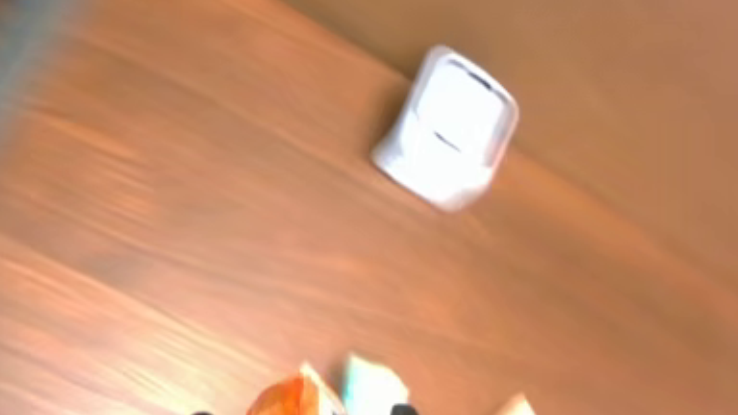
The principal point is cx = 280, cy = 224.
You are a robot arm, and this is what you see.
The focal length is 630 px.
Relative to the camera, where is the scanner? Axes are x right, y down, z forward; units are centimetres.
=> (16.9, -9.7, 62.9)
